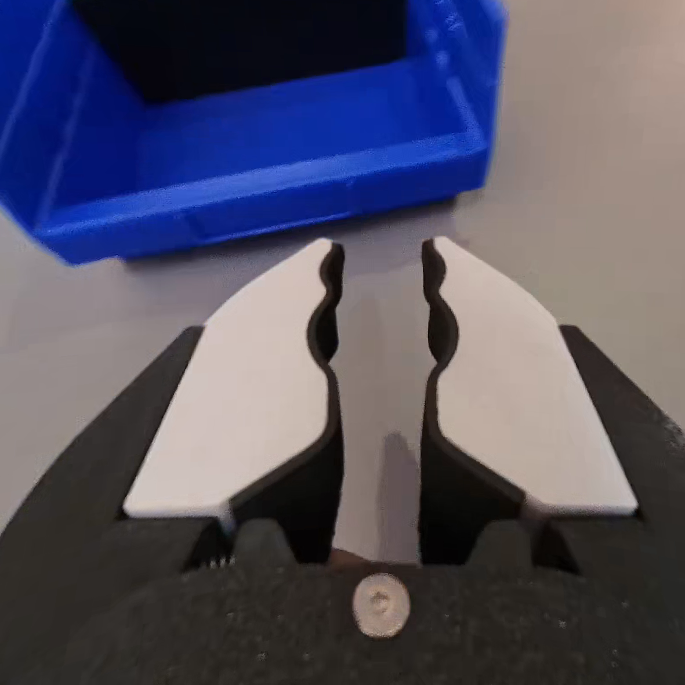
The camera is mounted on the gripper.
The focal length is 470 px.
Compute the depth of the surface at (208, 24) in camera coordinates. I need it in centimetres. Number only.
26.5

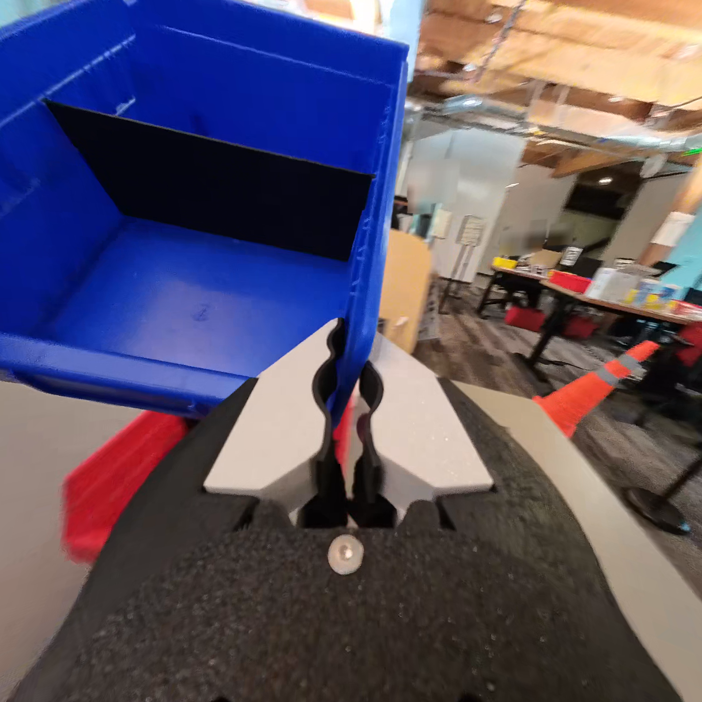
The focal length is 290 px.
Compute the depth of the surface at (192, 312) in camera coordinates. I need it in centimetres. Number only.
20.5

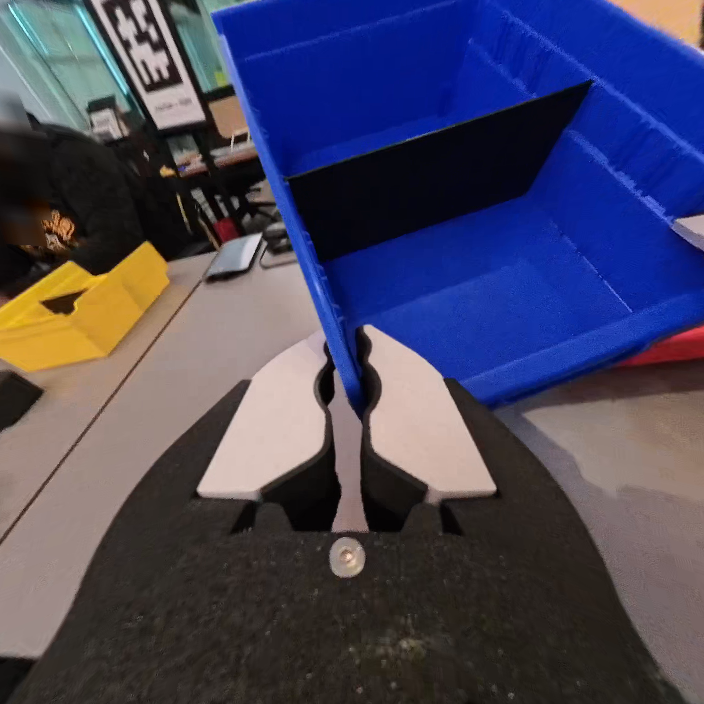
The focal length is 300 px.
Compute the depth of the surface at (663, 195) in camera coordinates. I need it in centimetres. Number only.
16.5

